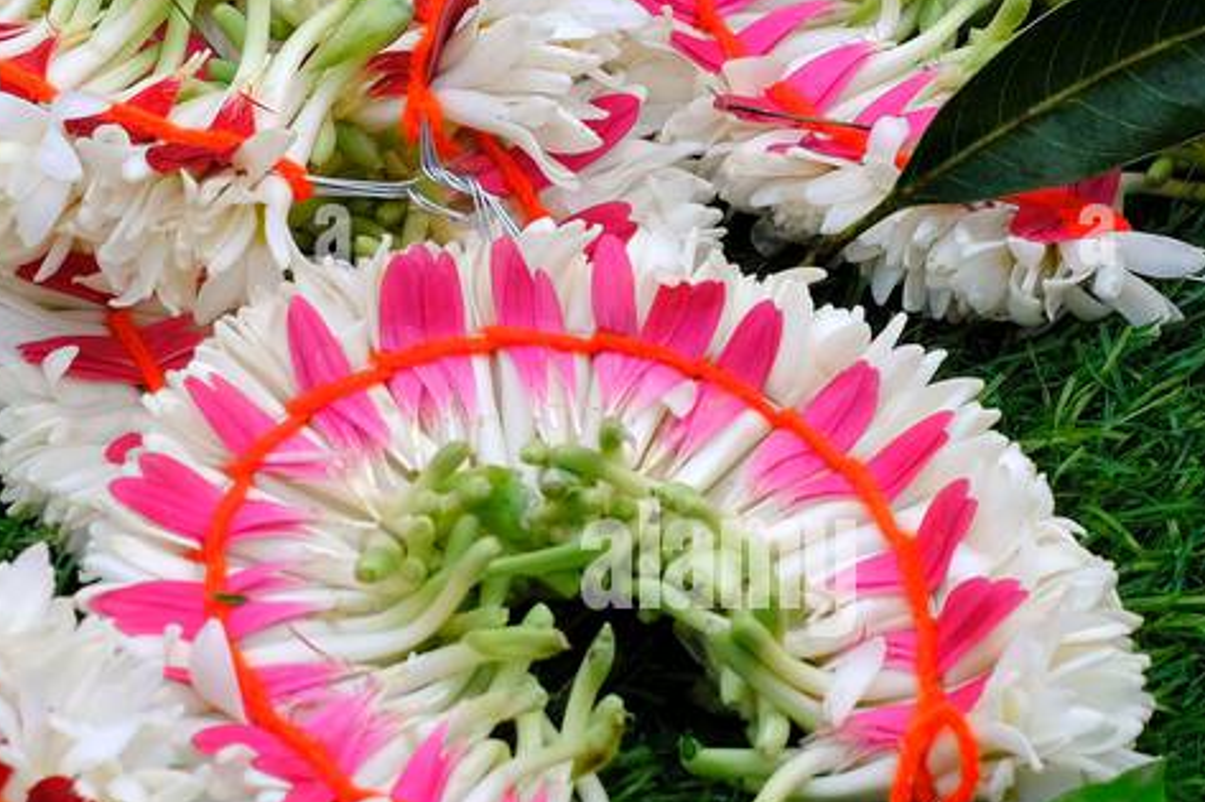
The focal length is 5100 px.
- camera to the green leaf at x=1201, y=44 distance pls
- 607 millimeters
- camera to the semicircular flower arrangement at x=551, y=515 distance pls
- 547 millimeters
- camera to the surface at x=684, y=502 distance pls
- 551 millimeters
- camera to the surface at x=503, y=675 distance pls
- 540 millimeters
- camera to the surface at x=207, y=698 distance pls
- 534 millimeters
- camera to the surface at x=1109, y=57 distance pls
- 602 millimeters
